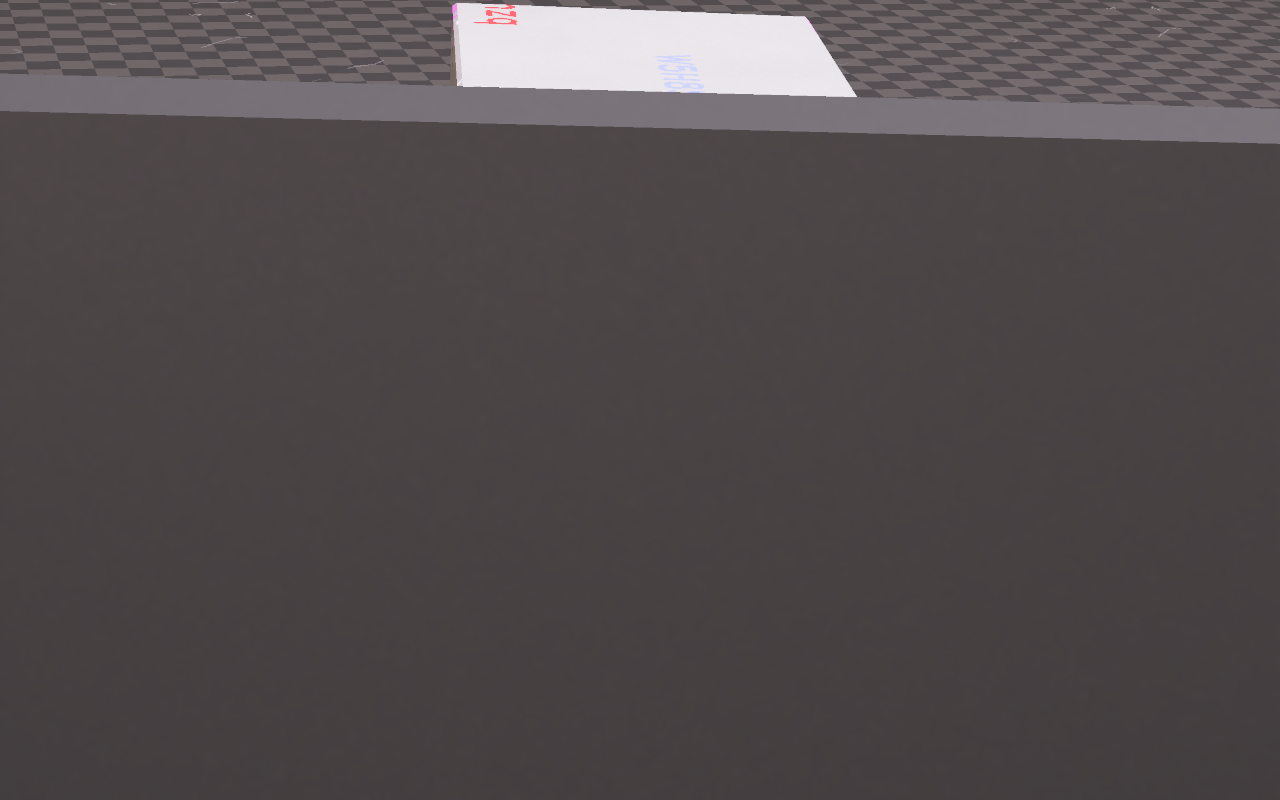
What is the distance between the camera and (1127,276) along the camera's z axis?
201 millimetres

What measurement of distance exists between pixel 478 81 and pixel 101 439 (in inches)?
8.58

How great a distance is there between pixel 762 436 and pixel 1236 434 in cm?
3.9

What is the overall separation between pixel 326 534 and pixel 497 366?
1.9 centimetres

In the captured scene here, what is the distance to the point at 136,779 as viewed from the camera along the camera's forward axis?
20.7 centimetres

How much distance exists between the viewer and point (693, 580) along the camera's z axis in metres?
0.206

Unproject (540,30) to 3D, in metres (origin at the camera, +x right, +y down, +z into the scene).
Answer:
(-0.017, -0.064, 0.442)

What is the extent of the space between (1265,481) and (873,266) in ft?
0.128

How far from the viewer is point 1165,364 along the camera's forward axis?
0.204 m

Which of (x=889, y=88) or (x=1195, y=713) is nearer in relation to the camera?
(x=1195, y=713)

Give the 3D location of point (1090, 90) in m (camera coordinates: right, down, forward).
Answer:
(0.127, -0.088, 0.716)

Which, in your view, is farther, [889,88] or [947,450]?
[889,88]

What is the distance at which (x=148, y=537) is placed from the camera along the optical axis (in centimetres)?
19.9

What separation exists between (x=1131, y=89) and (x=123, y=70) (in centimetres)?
28.1

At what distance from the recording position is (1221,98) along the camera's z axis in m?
0.716

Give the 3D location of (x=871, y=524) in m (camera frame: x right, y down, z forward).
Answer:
(0.019, 0.010, 0.206)

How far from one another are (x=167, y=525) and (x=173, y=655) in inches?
0.45

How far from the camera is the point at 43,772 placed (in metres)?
0.205

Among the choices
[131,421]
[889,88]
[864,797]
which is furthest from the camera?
[889,88]

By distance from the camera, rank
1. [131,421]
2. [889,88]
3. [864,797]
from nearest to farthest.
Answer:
[131,421] < [864,797] < [889,88]

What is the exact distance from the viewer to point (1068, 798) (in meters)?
0.218

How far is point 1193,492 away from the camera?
20.9 centimetres
